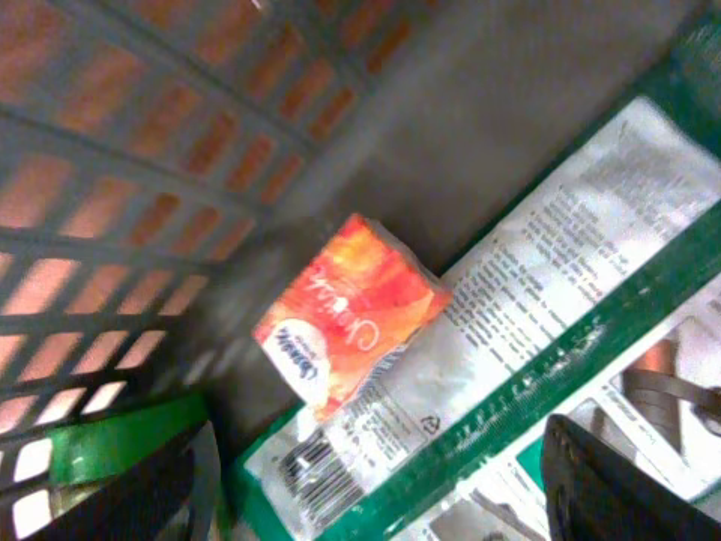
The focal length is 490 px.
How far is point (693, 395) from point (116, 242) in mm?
217

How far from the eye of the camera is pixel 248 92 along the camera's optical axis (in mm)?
168

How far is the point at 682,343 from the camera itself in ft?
0.572

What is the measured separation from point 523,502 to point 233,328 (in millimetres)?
155

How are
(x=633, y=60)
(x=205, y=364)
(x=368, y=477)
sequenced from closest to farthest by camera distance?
(x=633, y=60) → (x=368, y=477) → (x=205, y=364)

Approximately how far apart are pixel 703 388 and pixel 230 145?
0.195 m

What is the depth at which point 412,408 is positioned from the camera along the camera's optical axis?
0.216 m

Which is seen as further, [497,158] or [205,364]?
[205,364]

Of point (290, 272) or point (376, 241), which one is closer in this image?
point (376, 241)

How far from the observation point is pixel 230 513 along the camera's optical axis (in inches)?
9.47

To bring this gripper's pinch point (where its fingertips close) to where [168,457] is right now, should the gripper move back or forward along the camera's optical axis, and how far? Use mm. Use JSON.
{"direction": "back", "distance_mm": 18}

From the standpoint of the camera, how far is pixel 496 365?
202mm

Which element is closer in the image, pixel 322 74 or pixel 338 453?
pixel 322 74

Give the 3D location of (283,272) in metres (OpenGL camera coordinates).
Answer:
(-0.038, -0.001, -0.241)

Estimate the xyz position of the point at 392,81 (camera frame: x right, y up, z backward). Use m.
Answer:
(0.015, 0.084, -0.218)

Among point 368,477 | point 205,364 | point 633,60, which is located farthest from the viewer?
point 205,364

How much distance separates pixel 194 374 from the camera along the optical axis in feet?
0.839

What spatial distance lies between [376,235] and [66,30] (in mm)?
116

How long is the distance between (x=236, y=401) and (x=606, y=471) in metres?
0.206

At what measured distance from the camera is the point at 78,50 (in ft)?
0.395

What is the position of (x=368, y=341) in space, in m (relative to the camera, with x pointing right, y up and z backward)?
(0.003, -0.028, -0.191)

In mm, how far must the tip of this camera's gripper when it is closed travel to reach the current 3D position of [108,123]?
115

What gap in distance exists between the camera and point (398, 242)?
20.5 cm

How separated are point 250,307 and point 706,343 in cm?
19.7

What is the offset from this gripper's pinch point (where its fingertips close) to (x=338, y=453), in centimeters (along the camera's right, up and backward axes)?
(-1.4, -5.1, -13.2)

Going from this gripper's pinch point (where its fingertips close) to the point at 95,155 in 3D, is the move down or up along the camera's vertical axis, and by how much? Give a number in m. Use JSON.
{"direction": "up", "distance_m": 0.067}

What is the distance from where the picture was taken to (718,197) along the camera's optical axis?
0.565 ft
